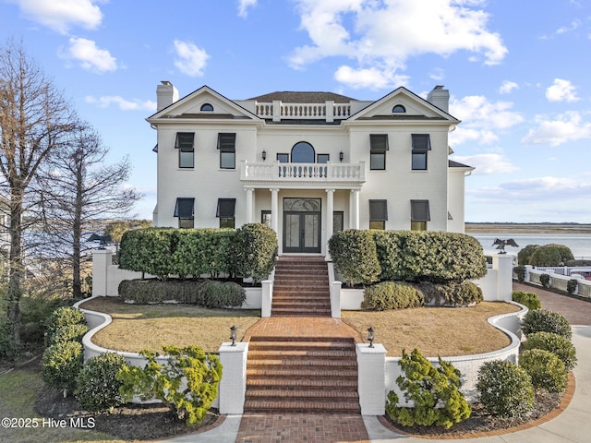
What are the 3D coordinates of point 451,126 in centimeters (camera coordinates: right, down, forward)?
(902, -549, 2070)

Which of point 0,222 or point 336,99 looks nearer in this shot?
point 0,222

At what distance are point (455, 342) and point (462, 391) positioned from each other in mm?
1799

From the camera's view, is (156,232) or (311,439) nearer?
(311,439)

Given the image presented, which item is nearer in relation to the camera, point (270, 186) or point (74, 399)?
point (74, 399)

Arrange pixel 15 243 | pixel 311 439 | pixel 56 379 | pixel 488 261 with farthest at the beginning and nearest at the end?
pixel 488 261 > pixel 15 243 > pixel 56 379 > pixel 311 439

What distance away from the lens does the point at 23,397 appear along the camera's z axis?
990 cm

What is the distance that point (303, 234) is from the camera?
827 inches

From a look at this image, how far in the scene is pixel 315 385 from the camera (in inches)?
362

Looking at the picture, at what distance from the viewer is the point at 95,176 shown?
1873 centimetres

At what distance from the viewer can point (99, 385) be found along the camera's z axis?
8.33 metres

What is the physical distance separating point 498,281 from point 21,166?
21620 mm

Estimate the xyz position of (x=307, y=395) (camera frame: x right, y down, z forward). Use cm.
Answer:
(29, 436, 895)

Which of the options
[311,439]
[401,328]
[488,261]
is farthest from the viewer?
[488,261]

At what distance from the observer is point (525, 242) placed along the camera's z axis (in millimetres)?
70812

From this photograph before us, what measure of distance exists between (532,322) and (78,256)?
20004 mm

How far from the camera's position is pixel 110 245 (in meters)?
20.6

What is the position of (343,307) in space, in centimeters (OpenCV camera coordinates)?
(201, 365, 1512)

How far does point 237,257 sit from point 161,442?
8533mm

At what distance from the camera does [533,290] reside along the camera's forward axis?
81.7 ft

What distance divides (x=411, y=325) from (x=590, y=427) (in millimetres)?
5227

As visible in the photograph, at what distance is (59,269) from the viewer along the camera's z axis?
16.7 m

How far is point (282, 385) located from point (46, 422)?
18.3 feet
